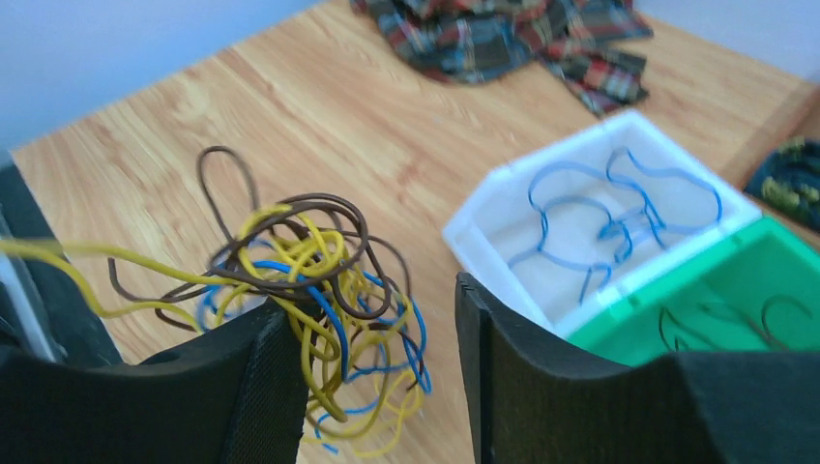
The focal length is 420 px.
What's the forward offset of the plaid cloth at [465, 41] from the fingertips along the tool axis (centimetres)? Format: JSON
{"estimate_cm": 39.5}
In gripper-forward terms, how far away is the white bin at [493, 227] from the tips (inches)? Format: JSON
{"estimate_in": 5.8}
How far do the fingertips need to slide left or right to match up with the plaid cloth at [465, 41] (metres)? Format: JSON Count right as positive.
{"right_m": 0.073}
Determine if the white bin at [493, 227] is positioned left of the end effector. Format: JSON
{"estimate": false}
